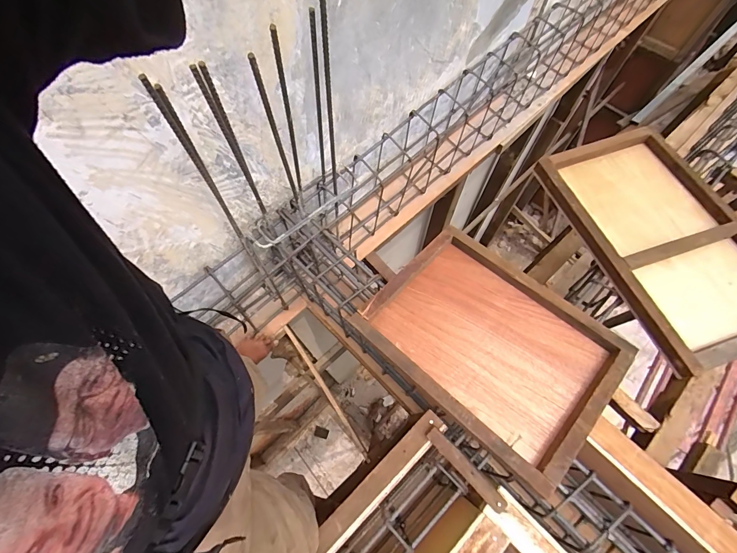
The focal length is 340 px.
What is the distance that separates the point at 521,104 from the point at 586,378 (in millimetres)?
1377

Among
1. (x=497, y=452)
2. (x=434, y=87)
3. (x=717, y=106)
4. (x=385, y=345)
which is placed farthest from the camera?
(x=717, y=106)

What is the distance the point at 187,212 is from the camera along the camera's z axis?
83.4 cm

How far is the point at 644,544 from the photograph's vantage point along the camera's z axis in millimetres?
756

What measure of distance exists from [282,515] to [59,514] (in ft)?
1.517

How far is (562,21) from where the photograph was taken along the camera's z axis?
140.4 cm

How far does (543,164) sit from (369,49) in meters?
0.597

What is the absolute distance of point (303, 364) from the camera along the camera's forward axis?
231.2cm

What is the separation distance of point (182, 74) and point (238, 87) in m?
0.117

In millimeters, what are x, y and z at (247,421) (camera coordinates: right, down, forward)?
(-150, 180, 426)

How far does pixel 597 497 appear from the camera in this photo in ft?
2.657

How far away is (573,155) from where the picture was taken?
3.325ft

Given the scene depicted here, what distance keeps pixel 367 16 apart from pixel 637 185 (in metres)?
0.928

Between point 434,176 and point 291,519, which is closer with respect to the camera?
point 291,519

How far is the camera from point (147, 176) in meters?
0.699

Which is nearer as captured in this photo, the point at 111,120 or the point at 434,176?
the point at 111,120

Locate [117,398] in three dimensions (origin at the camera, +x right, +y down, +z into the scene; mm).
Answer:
(-146, 71, 199)

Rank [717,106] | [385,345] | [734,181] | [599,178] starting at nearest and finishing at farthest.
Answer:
1. [385,345]
2. [599,178]
3. [734,181]
4. [717,106]

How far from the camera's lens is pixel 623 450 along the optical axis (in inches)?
28.13

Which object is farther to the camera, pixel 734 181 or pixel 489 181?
pixel 489 181

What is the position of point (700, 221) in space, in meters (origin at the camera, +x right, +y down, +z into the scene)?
(0.900, -0.148, 0.931)

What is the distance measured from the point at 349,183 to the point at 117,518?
3.256ft

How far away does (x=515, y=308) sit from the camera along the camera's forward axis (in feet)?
2.855
